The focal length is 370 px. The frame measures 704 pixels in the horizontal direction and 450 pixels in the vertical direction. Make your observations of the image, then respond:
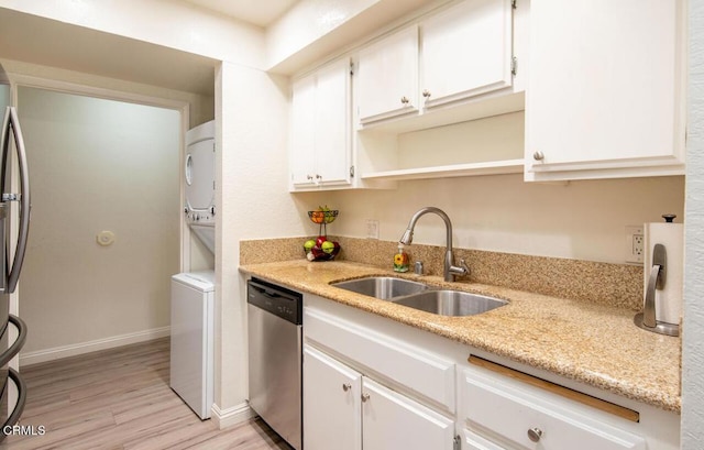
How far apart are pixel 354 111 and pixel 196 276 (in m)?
1.53

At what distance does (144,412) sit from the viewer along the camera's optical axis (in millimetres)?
2311

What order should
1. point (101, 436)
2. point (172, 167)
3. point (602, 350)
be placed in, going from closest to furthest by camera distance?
point (602, 350) → point (101, 436) → point (172, 167)

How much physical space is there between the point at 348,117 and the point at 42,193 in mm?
2744

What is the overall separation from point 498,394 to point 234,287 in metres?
1.66

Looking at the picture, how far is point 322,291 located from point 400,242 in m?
0.40

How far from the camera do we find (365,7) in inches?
64.2

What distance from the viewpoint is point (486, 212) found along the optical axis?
67.4 inches

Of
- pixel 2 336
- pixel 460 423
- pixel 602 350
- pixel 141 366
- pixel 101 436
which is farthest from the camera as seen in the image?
pixel 141 366

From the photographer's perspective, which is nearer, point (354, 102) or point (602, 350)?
point (602, 350)

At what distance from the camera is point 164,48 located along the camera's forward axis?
2.01 meters

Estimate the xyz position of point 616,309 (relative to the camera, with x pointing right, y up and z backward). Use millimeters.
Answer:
(893, -286, -1263)

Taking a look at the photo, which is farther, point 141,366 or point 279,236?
point 141,366

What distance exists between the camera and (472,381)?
1027 mm

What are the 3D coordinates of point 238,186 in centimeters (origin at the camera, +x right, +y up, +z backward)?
(-68, 23, -223)

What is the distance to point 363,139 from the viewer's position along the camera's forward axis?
1969mm

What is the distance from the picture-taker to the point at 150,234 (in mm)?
3568

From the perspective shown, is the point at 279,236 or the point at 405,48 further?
the point at 279,236

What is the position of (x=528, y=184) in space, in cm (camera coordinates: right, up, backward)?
(74, 17, -157)

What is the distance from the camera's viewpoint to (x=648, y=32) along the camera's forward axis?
3.14 ft

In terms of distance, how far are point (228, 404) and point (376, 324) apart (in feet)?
4.42

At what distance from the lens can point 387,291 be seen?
199cm

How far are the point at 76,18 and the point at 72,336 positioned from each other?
8.60 ft
